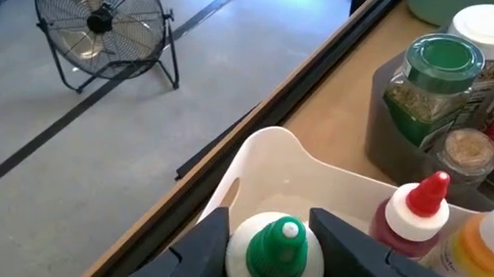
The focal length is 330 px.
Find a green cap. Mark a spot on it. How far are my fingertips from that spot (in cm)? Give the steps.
Where the fingertips would meet: pixel (268, 222), depth ~ 11.0 cm
Green cap: pixel (276, 254), depth ~ 7.4 cm
Forward = object depth - fingertip depth = 7.4 - 11.0 = -3.6 cm
Right of the fingertips ~ -0.1 cm
Down from the fingertips ~ 0.1 cm
Straight-line distance = sqrt(forward**2 + right**2 + down**2) = sqrt((-3.6)**2 + (-0.1)**2 + 0.1**2) = 3.6 cm
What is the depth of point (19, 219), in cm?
118.2
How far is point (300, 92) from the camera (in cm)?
30.6
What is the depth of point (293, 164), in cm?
20.9
